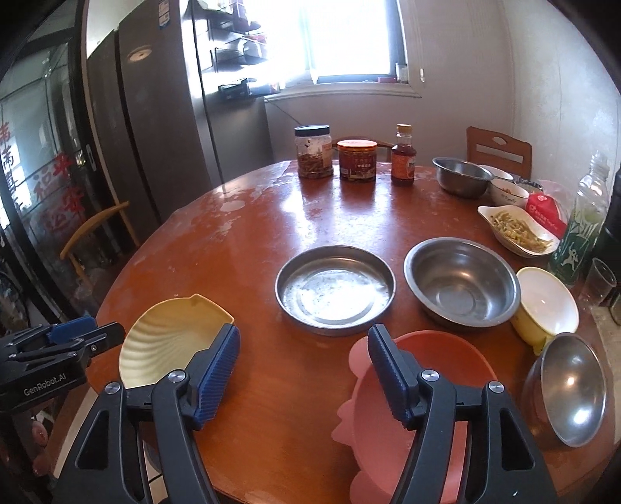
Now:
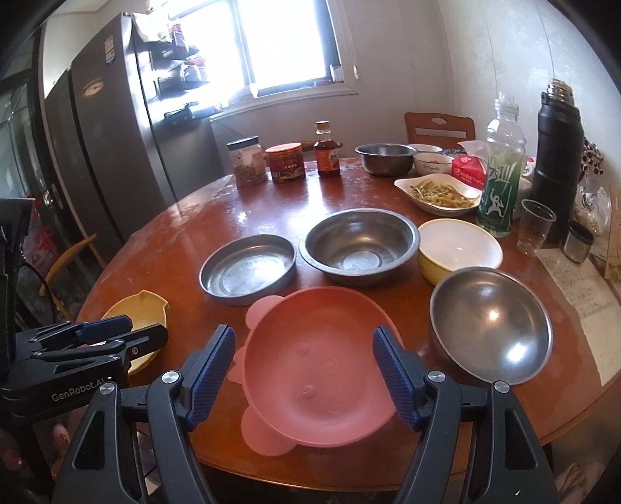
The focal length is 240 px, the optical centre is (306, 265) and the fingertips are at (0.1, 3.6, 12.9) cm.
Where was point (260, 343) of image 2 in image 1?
[371, 398]
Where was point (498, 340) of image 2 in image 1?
[566, 402]
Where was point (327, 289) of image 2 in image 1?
[439, 336]
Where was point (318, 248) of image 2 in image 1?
[417, 276]
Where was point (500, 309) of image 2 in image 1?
[575, 376]
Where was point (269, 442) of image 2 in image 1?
out of view
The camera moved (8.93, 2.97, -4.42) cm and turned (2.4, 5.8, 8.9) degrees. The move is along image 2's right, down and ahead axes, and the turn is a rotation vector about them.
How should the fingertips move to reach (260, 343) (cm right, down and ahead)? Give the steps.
In image 1: (371, 398)
Lens distortion: too large to triangulate
Depth ≈ 21.1 cm
Right of the camera ≈ -4.3 cm
Down from the camera ≈ 7.2 cm
From the fingertips = (right, down, depth) - fingertips = (-4.3, 7.2, 21.1) - (0.1, 3.6, 12.9) = (-4.4, 3.6, 8.2) cm
Between the fingers? no
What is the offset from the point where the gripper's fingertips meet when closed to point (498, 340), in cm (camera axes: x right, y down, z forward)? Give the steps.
In image 1: (566, 402)
Lens distortion: too large to triangulate
Depth ≈ 15.8 cm
Right of the camera ≈ 17.4 cm
Down from the camera ≈ 6.8 cm
From the fingertips = (right, down, depth) - fingertips = (17.4, 6.8, 15.8) - (0.1, 3.6, 12.9) = (17.3, 3.2, 2.9) cm
Between the fingers? no
